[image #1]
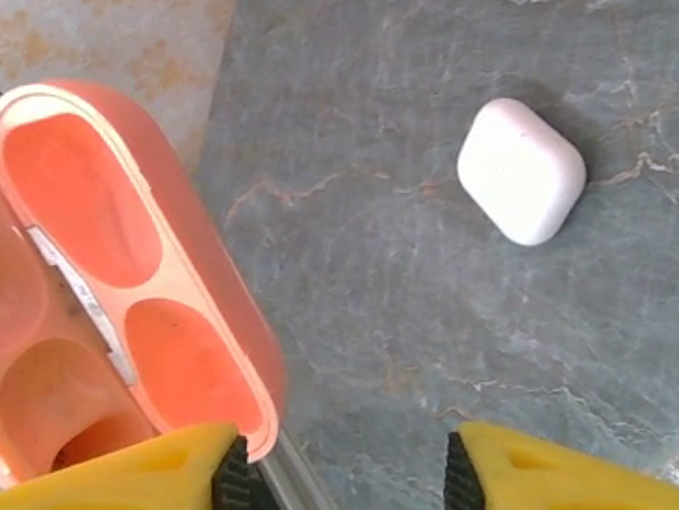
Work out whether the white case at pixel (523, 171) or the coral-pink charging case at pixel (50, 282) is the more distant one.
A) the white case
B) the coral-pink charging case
A
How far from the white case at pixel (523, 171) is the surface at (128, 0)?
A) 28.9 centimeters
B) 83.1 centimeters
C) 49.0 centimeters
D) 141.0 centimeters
C
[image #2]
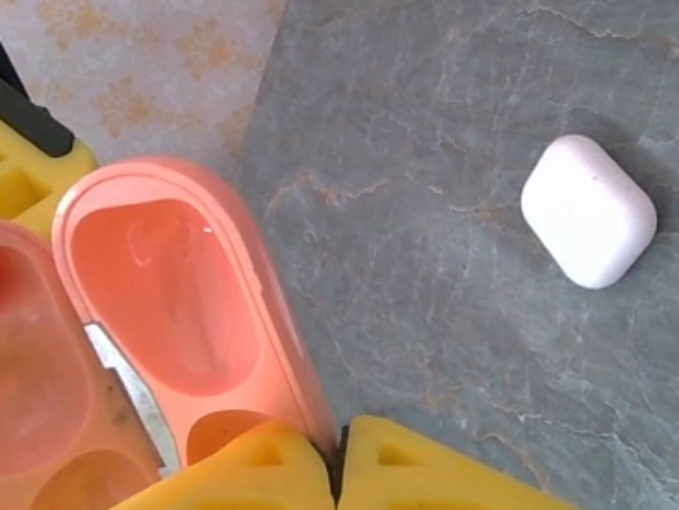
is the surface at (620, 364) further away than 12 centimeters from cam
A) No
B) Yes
B
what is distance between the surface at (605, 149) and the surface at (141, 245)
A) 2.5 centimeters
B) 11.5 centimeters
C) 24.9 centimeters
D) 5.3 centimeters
C
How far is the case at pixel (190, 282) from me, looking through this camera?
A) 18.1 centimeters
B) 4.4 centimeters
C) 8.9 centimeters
C
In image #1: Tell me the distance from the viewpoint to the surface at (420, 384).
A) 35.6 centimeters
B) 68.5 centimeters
A
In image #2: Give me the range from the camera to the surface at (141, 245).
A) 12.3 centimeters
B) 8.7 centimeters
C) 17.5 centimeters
B
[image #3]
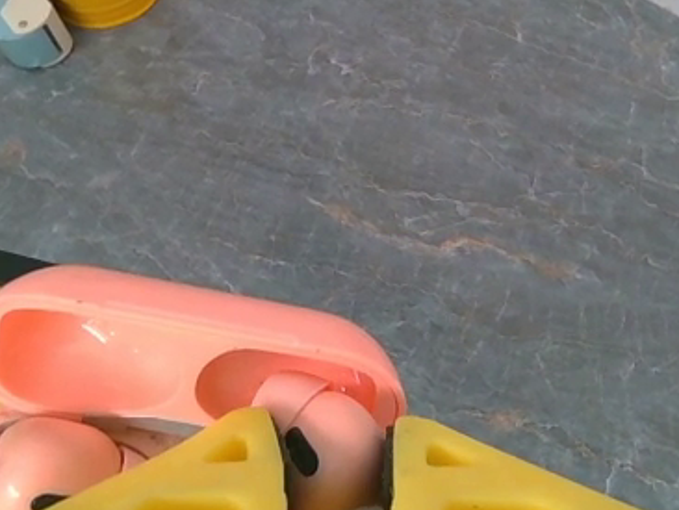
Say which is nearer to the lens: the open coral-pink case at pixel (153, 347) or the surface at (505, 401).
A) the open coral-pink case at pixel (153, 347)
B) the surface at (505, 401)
A
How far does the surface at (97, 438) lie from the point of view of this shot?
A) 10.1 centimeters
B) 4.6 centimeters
A
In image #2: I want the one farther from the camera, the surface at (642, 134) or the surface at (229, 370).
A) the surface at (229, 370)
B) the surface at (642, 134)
B
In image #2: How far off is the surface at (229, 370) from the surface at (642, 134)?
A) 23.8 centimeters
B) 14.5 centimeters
A
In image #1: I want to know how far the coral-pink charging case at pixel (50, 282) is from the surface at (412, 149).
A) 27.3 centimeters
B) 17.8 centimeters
A
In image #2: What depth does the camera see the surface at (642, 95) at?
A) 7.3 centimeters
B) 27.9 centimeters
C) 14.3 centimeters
B
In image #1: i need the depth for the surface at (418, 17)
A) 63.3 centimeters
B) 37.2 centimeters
B
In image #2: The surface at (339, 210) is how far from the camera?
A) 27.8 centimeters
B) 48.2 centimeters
B
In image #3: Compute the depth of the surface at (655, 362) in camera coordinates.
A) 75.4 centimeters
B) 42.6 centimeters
B
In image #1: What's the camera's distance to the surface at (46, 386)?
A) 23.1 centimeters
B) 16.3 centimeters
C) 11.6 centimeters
C
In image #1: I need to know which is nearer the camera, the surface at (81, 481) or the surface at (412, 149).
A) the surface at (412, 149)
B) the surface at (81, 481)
B
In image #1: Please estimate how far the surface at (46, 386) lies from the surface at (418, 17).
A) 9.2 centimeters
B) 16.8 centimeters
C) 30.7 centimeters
C
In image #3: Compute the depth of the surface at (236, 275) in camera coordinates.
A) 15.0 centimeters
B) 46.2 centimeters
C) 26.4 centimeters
B
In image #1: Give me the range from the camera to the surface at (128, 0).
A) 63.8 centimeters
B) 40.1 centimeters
A
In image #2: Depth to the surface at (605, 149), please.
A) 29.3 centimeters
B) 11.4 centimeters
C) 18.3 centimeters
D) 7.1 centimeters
A
